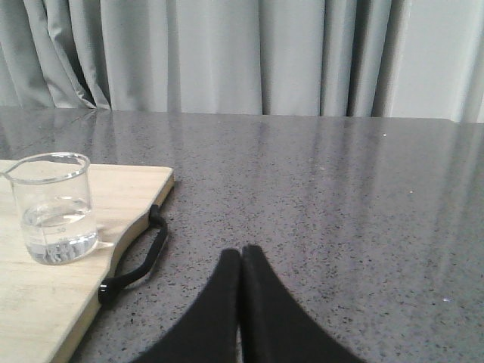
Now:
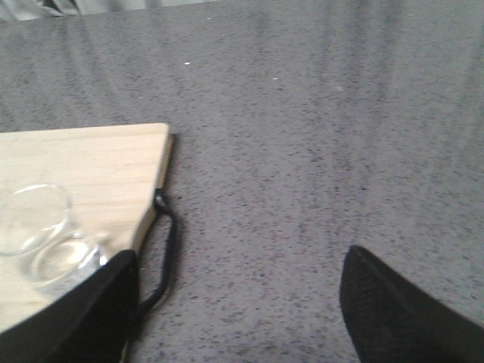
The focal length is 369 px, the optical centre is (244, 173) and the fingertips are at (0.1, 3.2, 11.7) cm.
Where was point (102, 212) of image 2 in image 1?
[102, 212]
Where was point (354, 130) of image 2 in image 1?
[332, 192]
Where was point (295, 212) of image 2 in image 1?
[275, 236]
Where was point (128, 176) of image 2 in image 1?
[131, 194]
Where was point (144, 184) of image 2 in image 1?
[143, 199]
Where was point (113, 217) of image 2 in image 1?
[112, 216]
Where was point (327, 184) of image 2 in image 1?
[306, 222]
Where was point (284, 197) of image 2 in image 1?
[267, 226]
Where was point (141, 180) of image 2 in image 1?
[141, 197]
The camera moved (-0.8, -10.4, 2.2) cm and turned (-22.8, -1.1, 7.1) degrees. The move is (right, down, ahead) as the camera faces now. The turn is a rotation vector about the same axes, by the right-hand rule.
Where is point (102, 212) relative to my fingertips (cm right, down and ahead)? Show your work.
In image 1: (102, 212)
Lens distortion: small
Corrected for the turn = (102, 212) rotated by (22.8, 1.1, -7.1) degrees = (103, 80)
Shift in y = 80 − 212 = -132 px
Pixels from centre = 80 − 173 = -93 px
Depth = (focal length × move down − pixels from centre × move ahead) / shift = (369 × (-10.4) − (-93) × 2.2) / (-132) = (-3837.6 − (-204.6)) / (-132) = -3633 / (-132) = 27.5 cm
Right of the camera = (x − centre x) × depth / focal length = (102 − 244) × 27.5 / 369 = -10.6 cm
Down from the camera = (y − centre y) × depth / focal length = (212 − 173) × 27.5 / 369 = 2.9 cm
From the fingertips = (right, down, depth) − fingertips = (-10.6, 2.9, 27.5) − (0.1, 3.2, 11.7) = (-10.7, -0.3, 15.8) cm
Between the fingers? no
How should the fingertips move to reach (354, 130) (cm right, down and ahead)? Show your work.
In image 1: (332, 192)
Lens distortion: small
Corrected for the turn = (332, 192) rotated by (22.8, 1.1, -7.1) degrees = (338, 27)
Shift in y = 27 − 130 = -103 px
Pixels from centre = 27 − 173 = -146 px
Depth = (focal length × move down − pixels from centre × move ahead) / shift = (369 × (-10.4) − (-146) × 2.2) / (-103) = (-3837.6 − (-321.2)) / (-103) = -3516.4 / (-103) = 34.1 cm
Right of the camera = (x − centre x) × depth / focal length = (354 − 244) × 34.1 / 369 = 10.2 cm
Down from the camera = (y − centre y) × depth / focal length = (130 − 173) × 34.1 / 369 = -4.0 cm
From the fingertips = (right, down, depth) − fingertips = (10.2, -4.0, 34.1) − (0.1, 3.2, 11.7) = (10.1, -7.2, 22.4) cm
Between the fingers? no
